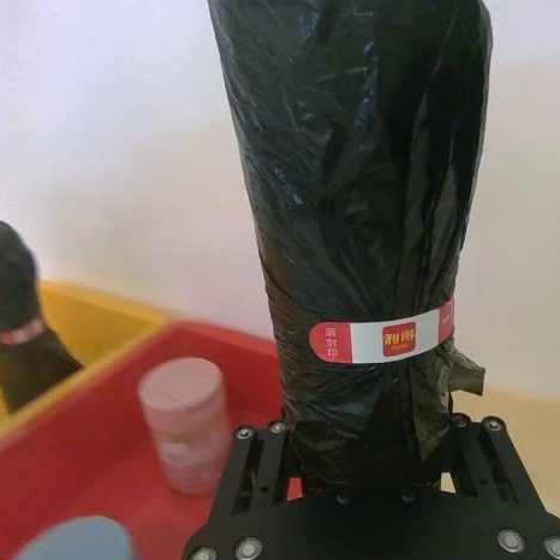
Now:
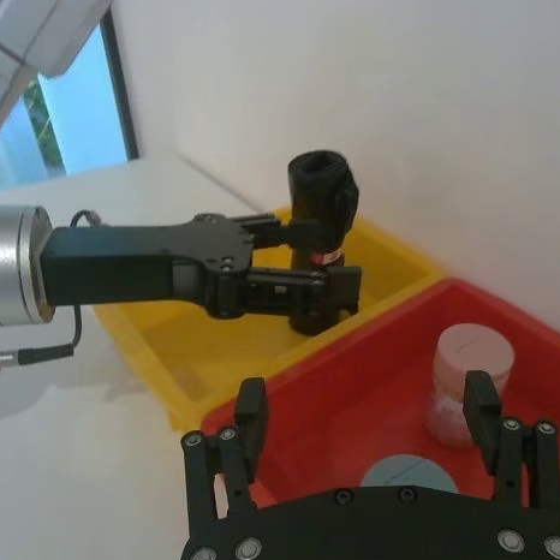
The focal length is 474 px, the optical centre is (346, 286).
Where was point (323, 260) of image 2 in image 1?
[16, 338]
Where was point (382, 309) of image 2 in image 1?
[92, 371]
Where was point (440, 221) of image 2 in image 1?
[154, 269]
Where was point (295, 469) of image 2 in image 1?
out of view
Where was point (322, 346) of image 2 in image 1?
[7, 430]
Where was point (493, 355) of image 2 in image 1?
[194, 384]
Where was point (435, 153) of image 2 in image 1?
[125, 204]
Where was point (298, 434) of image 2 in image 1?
[2, 543]
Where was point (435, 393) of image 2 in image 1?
[155, 442]
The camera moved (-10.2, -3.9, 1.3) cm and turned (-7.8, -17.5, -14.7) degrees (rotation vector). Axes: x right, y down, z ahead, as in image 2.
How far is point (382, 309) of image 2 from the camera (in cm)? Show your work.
In image 1: (92, 371)
Lens distortion: small
Without the rotation = (92, 371) rotated by (7.8, 17.5, 14.7) degrees = (253, 258)
Disparity in x = 253 - 382 = -129 px
Pixels from centre = 253 - 346 = -93 px
Depth = (focal length * move right - pixels from centre * move ahead) / disparity = (474 * (-10.2) - (-93) * 1.3) / (-129) = (-4834.8 - (-120.9)) / (-129) = -4713.9 / (-129) = 36.5 cm
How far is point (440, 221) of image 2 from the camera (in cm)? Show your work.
In image 1: (154, 269)
Lens distortion: small
Without the rotation = (154, 269) rotated by (7.8, 17.5, 14.7) degrees = (323, 179)
Disparity in x = 323 - 440 = -117 px
Pixels from centre = 323 - 346 = -23 px
Depth = (focal length * move right - pixels from centre * move ahead) / disparity = (474 * (-10.2) - (-23) * 1.3) / (-117) = (-4834.8 - (-29.9)) / (-117) = -4804.9 / (-117) = 41.1 cm
